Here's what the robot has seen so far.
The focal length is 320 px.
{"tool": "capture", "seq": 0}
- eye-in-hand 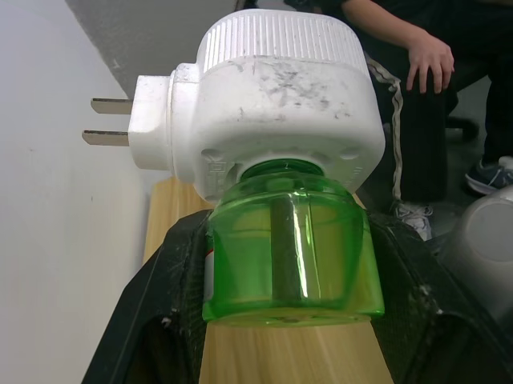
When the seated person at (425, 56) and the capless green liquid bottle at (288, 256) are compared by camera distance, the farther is the seated person.
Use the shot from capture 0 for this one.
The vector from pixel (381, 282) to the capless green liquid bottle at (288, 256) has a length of 25 mm.
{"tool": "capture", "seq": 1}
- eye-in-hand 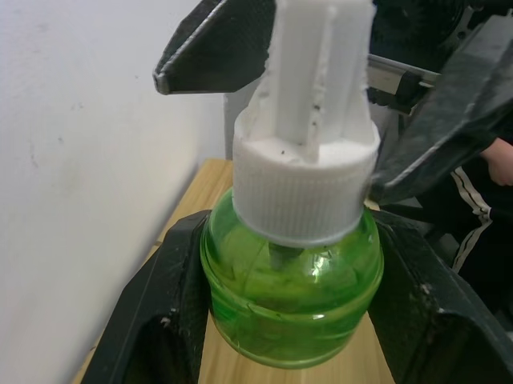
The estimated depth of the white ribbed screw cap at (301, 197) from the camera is 55 mm.
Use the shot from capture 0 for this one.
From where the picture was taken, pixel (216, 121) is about 71 mm away.
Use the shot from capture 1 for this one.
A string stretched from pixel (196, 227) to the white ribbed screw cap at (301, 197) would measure 31 mm.
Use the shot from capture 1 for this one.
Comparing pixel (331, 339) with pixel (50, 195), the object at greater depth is pixel (50, 195).
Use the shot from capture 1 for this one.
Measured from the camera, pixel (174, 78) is 70 mm away.
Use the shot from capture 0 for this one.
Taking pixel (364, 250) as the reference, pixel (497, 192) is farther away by 212 mm.
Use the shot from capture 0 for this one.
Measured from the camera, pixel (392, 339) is 69 mm away.
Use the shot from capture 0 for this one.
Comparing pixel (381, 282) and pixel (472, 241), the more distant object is pixel (472, 241).
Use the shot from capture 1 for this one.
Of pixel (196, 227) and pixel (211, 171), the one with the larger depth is pixel (211, 171).
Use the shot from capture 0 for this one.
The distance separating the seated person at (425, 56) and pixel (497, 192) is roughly 595 mm.
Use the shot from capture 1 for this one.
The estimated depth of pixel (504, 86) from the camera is 64 mm.
